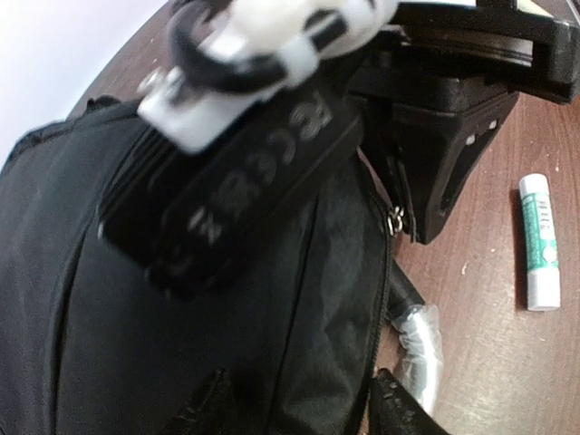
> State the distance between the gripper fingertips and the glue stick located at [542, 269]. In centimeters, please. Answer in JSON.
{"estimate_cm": 14.3}
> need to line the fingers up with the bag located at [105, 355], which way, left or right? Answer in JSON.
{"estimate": "left"}
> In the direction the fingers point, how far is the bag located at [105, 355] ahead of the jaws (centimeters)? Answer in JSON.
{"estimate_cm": 0.9}
